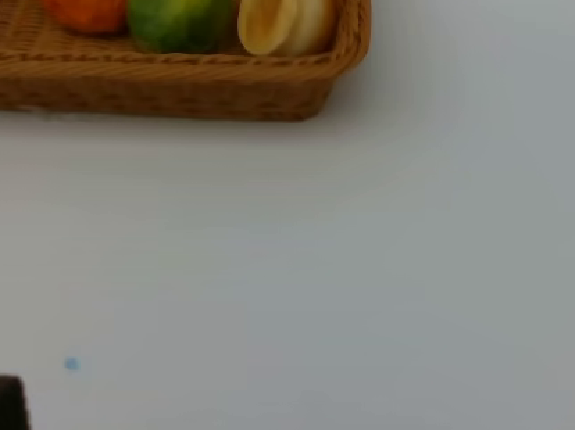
In this picture, how far from the camera is the spot at column 32, row 208?
A) 0.242 m
B) 0.502 m
C) 0.168 m
D) 0.349 m
B) 0.502 m
Which of the spot at column 234, row 28 and the spot at column 170, row 196 is at the front, depth-wise?
A) the spot at column 170, row 196
B) the spot at column 234, row 28
A) the spot at column 170, row 196
Give me the depth of the spot at column 204, row 301.
A) 0.455 m
B) 1.758 m
C) 0.895 m
A) 0.455 m
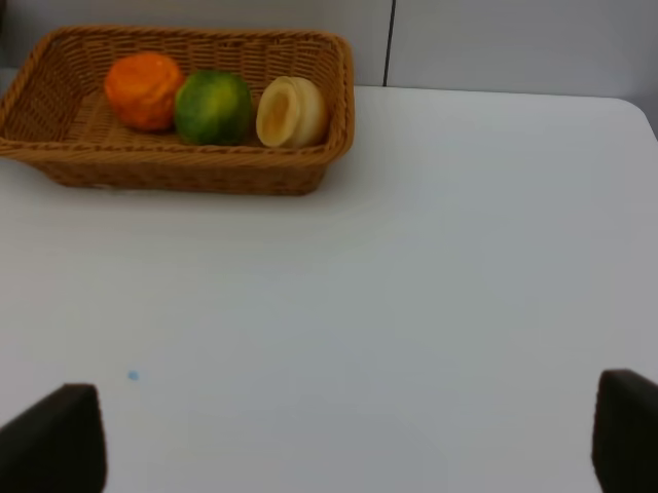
In this picture, how far from the camera is the spot at column 317, row 189?
A) 0.936 m
B) 0.554 m
C) 0.328 m
B) 0.554 m
Which of the spot at column 359, row 412 and the spot at column 591, row 129 is at the front, depth-wise?
A) the spot at column 591, row 129
B) the spot at column 359, row 412
B) the spot at column 359, row 412
Give me the depth of the spot at column 425, row 294.
A) 1.020 m
B) 0.477 m
B) 0.477 m
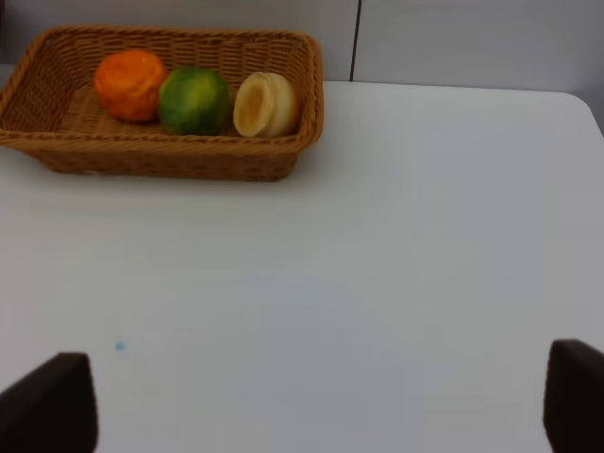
In this picture, how far from the camera is the spot at column 176, row 144?
A) 0.479 m
B) 4.199 m
C) 0.987 m
D) 2.036 m
A) 0.479 m
Which of the spot at column 576, row 199 and the spot at column 413, row 297 is at the front, depth-wise?
A) the spot at column 576, row 199
B) the spot at column 413, row 297
B) the spot at column 413, row 297
Give me the depth of the spot at column 505, row 393.
A) 0.139 m
B) 0.238 m
C) 0.081 m
D) 0.406 m
D) 0.406 m
